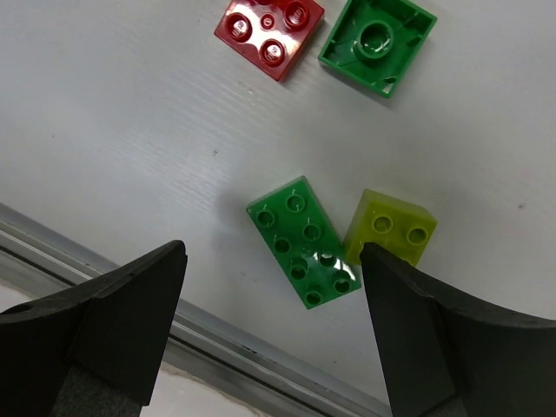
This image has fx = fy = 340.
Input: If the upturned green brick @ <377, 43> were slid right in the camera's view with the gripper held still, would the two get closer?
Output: no
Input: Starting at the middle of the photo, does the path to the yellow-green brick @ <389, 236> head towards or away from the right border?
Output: towards
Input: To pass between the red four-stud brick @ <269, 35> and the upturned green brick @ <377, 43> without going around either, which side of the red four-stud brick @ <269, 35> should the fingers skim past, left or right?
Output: right
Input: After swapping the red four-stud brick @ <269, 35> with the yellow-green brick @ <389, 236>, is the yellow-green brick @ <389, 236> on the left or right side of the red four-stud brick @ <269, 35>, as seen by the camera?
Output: left
